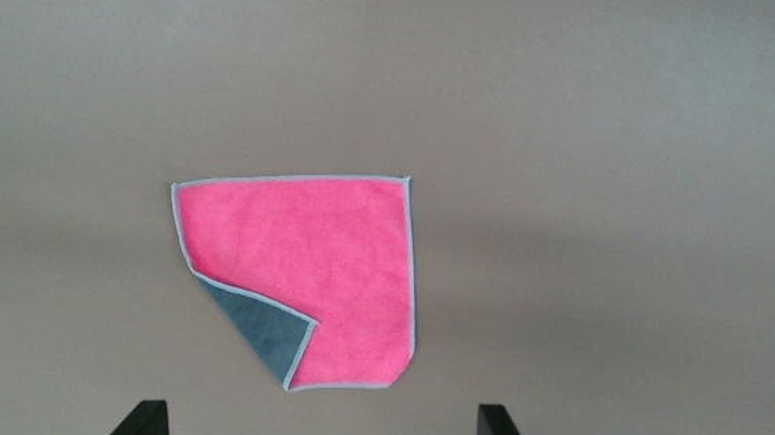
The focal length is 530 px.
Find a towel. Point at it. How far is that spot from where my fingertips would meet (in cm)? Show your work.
Where the fingertips would meet: at (328, 415), depth ≈ 16.4 cm
Towel: at (303, 256), depth ≈ 54.8 cm
Forward = object depth − fingertip depth = 54.8 − 16.4 = 38.4 cm
Right of the fingertips ≈ -5.2 cm
Down from the fingertips ≈ -2.6 cm
Total distance = √(forward² + right² + down²) = √(38.4² + (-5.2)² + (-2.6)²) = 38.8 cm
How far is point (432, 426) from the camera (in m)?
0.598
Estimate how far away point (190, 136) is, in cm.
52.0
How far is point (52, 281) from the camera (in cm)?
55.5
